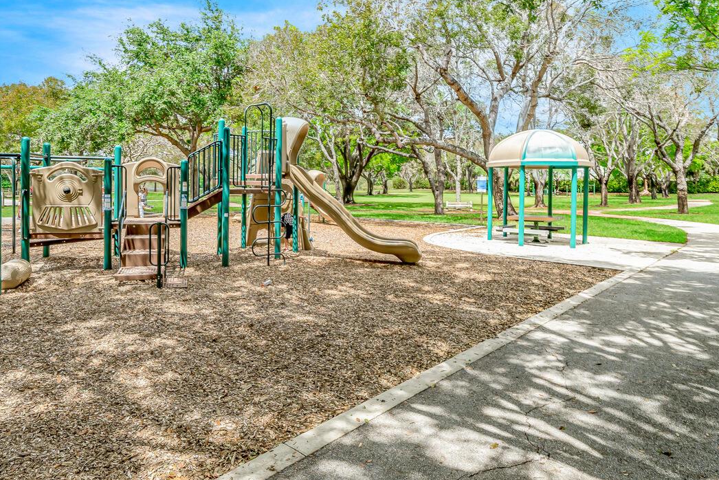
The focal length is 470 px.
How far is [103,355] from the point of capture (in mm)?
4312

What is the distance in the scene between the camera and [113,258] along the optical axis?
946cm

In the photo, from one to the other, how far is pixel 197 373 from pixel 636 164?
5214 cm

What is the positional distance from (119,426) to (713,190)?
70.1 metres

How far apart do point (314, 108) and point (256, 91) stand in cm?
304

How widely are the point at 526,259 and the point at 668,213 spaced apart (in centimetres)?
1887

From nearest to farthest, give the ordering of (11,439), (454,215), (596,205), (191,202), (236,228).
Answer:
(11,439) < (191,202) < (236,228) < (454,215) < (596,205)

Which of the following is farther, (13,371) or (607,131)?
(607,131)

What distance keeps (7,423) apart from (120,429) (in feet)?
2.65

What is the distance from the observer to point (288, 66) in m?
21.9

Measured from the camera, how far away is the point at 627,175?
40847 millimetres

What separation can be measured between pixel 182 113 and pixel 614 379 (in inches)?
781

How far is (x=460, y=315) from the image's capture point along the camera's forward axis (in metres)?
6.41

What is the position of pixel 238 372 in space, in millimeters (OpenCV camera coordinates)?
(-1104, 1180, 4173)

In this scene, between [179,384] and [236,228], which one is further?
[236,228]

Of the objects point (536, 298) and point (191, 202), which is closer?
point (536, 298)

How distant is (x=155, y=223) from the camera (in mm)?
7307

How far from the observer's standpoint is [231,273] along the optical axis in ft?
27.9

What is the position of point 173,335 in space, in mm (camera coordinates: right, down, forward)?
(-2074, 1049, 5019)

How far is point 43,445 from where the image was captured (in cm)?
278

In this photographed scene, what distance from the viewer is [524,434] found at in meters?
3.43

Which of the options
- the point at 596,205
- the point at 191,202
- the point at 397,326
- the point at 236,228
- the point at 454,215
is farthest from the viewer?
the point at 596,205

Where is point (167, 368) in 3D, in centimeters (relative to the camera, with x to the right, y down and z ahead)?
(-175, 116, 411)
